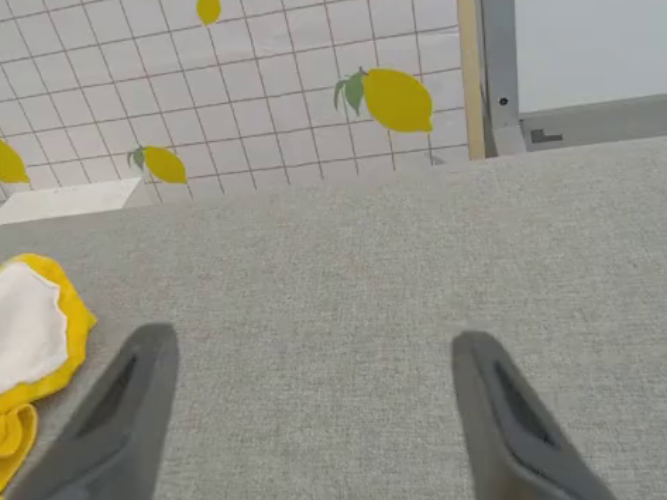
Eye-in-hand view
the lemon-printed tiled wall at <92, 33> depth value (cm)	86.5
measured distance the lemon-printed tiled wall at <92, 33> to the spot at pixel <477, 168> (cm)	64.1
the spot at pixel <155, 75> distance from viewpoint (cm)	88.9
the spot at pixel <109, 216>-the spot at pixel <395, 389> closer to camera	spot at pixel <395, 389>
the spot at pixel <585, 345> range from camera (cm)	26.0
